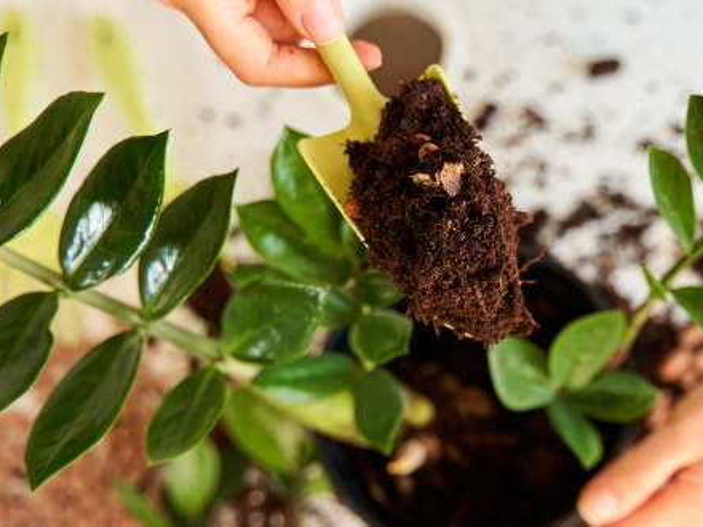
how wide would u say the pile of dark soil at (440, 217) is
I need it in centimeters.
Roughly 5.4cm.
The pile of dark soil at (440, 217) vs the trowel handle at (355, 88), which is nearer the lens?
The pile of dark soil is closest.
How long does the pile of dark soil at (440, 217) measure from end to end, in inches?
Roughly 3.8in.
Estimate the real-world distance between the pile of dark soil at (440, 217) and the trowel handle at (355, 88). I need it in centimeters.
Best guess: 9.2cm.
